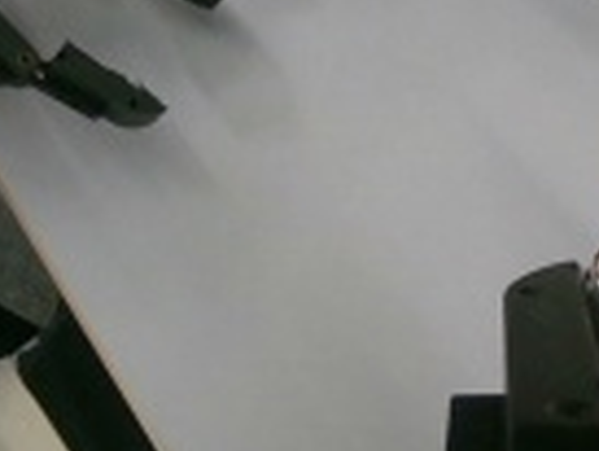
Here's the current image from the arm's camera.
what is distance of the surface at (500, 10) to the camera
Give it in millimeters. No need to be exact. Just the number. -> 357
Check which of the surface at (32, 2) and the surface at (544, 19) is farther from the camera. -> surface at (32, 2)
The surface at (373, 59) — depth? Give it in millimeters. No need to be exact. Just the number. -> 379
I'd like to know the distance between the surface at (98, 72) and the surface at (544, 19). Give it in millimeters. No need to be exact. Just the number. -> 157
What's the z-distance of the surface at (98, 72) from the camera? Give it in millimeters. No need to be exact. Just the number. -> 349
